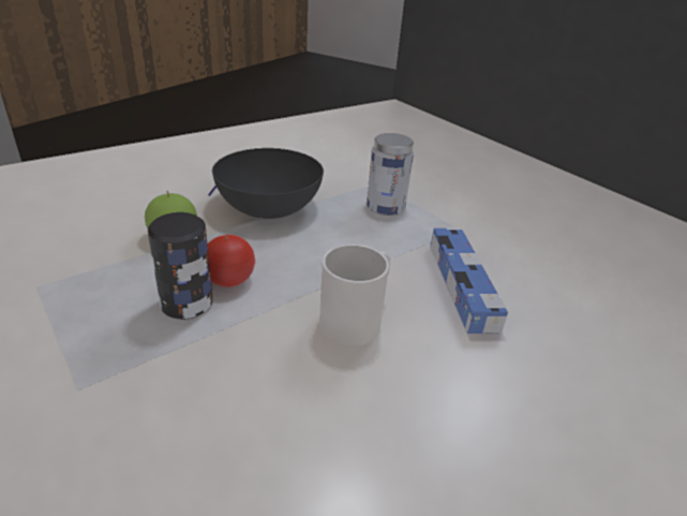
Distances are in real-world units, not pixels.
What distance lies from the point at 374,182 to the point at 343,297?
33.4 cm

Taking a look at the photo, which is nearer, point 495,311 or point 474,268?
point 495,311

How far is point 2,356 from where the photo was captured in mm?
555

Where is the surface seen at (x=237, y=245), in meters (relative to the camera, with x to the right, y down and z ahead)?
(-0.140, -0.017, 0.653)

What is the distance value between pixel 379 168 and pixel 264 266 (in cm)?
25.9

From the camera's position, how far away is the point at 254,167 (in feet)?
2.988

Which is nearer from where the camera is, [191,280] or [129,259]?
[191,280]

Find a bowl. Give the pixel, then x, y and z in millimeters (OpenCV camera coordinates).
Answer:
(268, 179), at (-139, -146, 917)

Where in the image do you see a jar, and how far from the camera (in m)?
(389, 174), 0.825 m

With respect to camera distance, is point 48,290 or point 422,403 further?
point 48,290

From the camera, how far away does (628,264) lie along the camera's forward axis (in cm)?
79.8

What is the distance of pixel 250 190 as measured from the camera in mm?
899

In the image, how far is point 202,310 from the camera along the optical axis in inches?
24.61

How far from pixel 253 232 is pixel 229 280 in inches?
6.57

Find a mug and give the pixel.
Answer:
(353, 300)

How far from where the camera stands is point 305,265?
2.417 feet

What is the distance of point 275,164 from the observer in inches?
36.16

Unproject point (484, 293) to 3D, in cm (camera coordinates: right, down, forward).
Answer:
(18.3, 4.5, 65.0)

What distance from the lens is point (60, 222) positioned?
79.0cm

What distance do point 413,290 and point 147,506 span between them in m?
0.418

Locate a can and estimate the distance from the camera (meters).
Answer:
(181, 264), 0.573 meters
